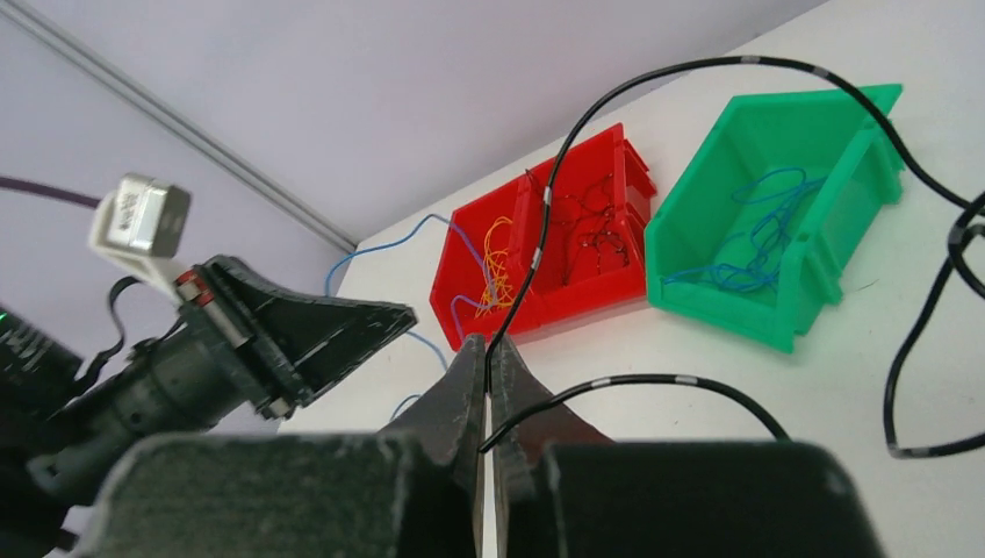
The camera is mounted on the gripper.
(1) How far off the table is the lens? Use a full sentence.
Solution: The lens's height over the table is 35.5 centimeters.
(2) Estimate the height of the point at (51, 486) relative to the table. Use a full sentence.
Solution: The point at (51, 486) is 30.2 centimeters above the table.
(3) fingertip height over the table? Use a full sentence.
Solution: To bring its tips level with the table, the hand must descend 26.4 centimeters.
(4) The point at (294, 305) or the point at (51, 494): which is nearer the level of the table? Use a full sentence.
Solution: The one that's lower is the point at (294, 305).
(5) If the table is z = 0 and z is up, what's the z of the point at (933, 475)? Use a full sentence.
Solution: Measured up from the table, the point at (933, 475) is at 0.0 centimeters.
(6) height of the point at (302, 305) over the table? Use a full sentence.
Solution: The point at (302, 305) is 25.5 centimeters above the table.
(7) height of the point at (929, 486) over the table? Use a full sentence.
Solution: Measured up from the table, the point at (929, 486) is at 0.0 centimeters.
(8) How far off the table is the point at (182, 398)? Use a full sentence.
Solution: The point at (182, 398) is 27.9 centimeters above the table.
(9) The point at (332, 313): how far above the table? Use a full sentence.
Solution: Relative to the table, the height of the point at (332, 313) is 23.8 centimeters.
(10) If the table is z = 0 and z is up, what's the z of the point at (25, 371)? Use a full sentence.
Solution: Measured up from the table, the point at (25, 371) is at 34.4 centimeters.
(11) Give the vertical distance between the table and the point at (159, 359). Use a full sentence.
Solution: The point at (159, 359) is 29.8 centimeters above the table.
